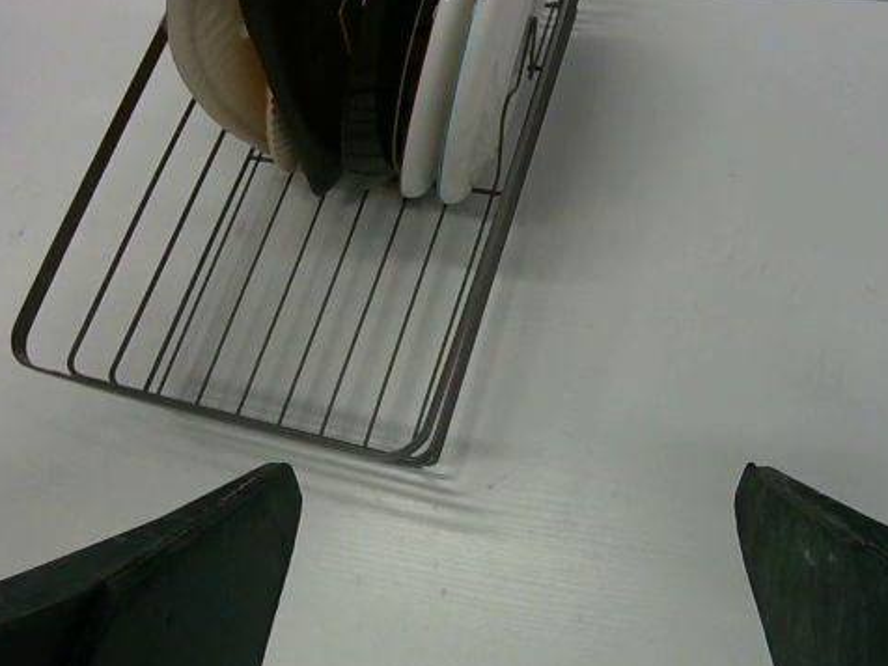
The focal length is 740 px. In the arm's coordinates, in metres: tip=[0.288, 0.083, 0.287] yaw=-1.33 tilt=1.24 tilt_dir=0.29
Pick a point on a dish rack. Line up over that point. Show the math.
Dish rack: at (230, 295)
Going straight down, the gripper lands at: (589, 600)
Error right in the picture ≈ -0.247 m
Error up in the picture ≈ 0.210 m
Picture right, in the arm's axes = (cos(yaw), sin(yaw)) = (cos(-1.33), sin(-1.33)) = (0.238, -0.971)
Picture up, in the arm's axes = (-sin(yaw), cos(yaw)) = (0.971, 0.238)
Move = error right × picture right + error up × picture up = -0.247 × (0.238, -0.971) + 0.210 × (0.971, 0.238) = (0.145, 0.290) m
New position = tip + move = (0.288, 0.083) + (0.145, 0.290) = (0.433, 0.373) m
Distance to move = √(0.145² + 0.290²) = 0.324 m
Lined up before the move (within 0.02 m)? 0.324 ≥ 0.02, so no
